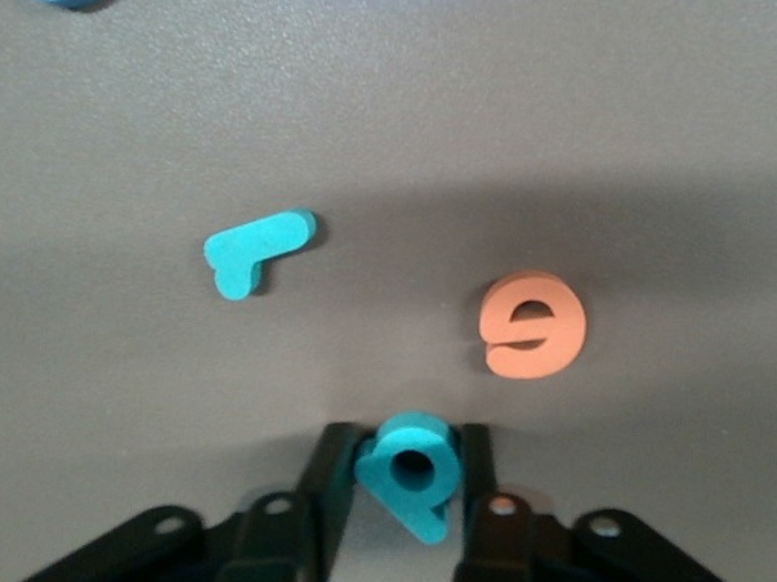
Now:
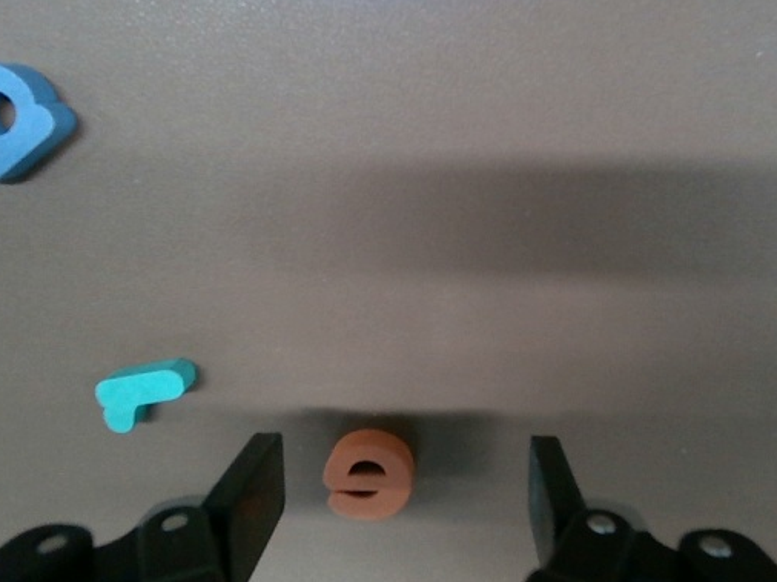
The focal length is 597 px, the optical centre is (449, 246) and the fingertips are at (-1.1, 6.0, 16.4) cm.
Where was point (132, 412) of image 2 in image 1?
[249, 271]
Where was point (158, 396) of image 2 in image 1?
[279, 248]
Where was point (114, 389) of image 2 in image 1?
[226, 243]
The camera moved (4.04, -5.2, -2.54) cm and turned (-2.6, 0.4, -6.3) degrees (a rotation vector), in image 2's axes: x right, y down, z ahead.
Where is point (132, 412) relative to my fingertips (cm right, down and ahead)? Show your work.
Same point in image 1: (249, 271)
Lens distortion: small
Corrected for the turn = (249, 271) rotated by (2.6, -0.4, 6.3) degrees = (244, 222)
Shift in y = 222 - 412 = -190 px
Pixels from centre = 222 - 246 = -24 px
Depth = (focal length * move down - pixels from centre * move ahead) / shift = (597 * (-5.2) - (-24) * (-2.54)) / (-190) = (-3104.4 - 60.96) / (-190) = -3165.36 / (-190) = 16.7 cm
Right of the camera = (x - centre x) * depth / focal length = (132 - 449) * 16.7 / 597 = -8.9 cm
Down from the camera = (y - centre y) * depth / focal length = (412 - 246) * 16.7 / 597 = 4.6 cm
From the fingertips = (right, down, depth) - fingertips = (-8.9, 4.6, 16.7) - (-1.1, 6.0, 16.4) = (-7.8, -1.4, 0.3) cm
Between the fingers? no
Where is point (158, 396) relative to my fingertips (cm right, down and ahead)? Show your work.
Same point in image 1: (279, 248)
Lens distortion: small
Corrected for the turn = (279, 248) rotated by (2.6, -0.4, 6.3) degrees = (277, 202)
Shift in y = 202 - 396 = -194 px
Pixels from centre = 202 - 246 = -44 px
Depth = (focal length * move down - pixels from centre * move ahead) / shift = (597 * (-5.2) - (-44) * (-2.54)) / (-194) = (-3104.4 - 111.76) / (-194) = -3216.16 / (-194) = 16.6 cm
Right of the camera = (x - centre x) * depth / focal length = (158 - 449) * 16.6 / 597 = -8.1 cm
Down from the camera = (y - centre y) * depth / focal length = (396 - 246) * 16.6 / 597 = 4.2 cm
From the fingertips = (right, down, depth) - fingertips = (-8.1, 4.2, 16.6) - (-1.1, 6.0, 16.4) = (-7.0, -1.8, 0.2) cm
Between the fingers? no
